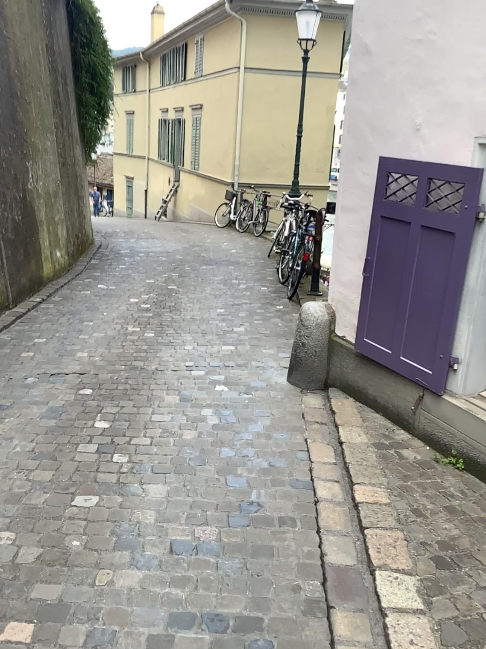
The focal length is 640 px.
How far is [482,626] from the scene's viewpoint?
2133mm

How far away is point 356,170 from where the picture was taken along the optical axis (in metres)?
3.79

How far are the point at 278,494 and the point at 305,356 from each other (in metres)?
1.56

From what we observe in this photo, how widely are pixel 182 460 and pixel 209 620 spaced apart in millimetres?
1104

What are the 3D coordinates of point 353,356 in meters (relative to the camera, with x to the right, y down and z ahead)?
(0.68, 0.19, 3.96)

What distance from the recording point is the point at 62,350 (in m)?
4.87

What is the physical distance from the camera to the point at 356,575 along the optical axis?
2375mm

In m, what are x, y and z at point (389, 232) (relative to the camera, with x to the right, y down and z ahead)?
(0.81, -0.50, 3.53)

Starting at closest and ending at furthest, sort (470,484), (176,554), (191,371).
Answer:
(176,554) < (470,484) < (191,371)

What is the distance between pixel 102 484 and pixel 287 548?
909 millimetres

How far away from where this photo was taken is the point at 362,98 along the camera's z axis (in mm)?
3662

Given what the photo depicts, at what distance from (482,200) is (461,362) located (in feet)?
2.71

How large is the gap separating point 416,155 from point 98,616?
261 centimetres

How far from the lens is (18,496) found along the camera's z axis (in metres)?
2.77

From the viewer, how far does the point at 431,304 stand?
3329 mm

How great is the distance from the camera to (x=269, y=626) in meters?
2.12

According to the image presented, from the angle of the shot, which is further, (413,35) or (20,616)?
(413,35)

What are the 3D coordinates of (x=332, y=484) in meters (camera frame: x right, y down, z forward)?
(0.42, 0.75, 3.03)

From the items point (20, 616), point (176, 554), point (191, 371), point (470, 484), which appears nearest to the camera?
point (20, 616)

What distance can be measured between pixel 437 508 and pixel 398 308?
114 centimetres

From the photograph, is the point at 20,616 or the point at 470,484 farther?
the point at 470,484

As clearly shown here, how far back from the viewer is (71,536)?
99.2 inches

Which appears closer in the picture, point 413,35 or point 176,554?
point 176,554
